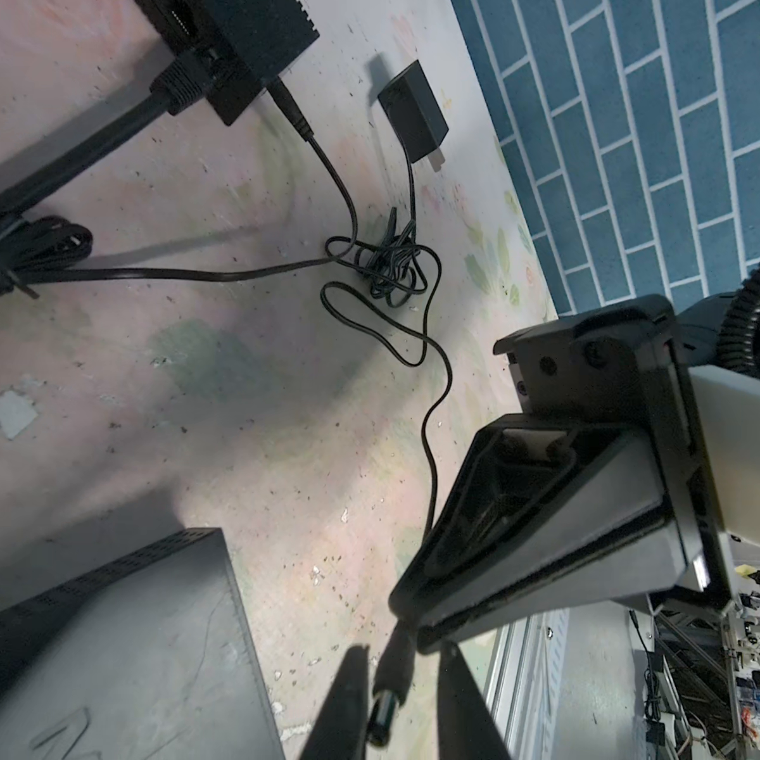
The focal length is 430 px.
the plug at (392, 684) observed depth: 10.3 cm
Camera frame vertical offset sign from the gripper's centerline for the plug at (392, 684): down
